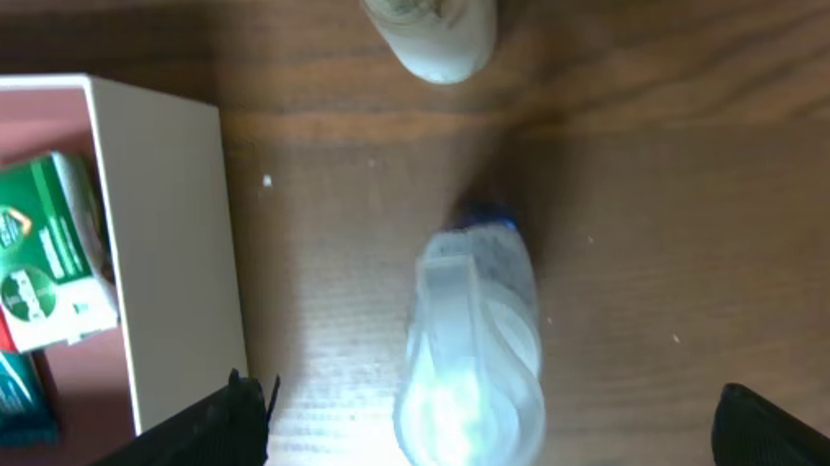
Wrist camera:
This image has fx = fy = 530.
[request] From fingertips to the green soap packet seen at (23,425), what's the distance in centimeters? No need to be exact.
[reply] Around 32 cm
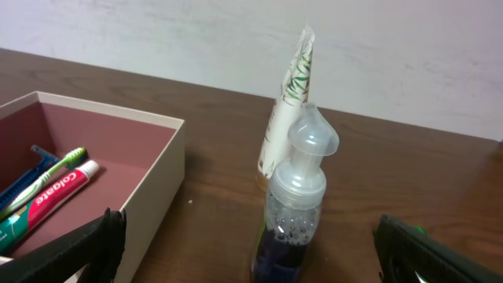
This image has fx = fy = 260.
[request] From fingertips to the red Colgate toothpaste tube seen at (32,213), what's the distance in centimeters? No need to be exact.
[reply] Around 27 cm
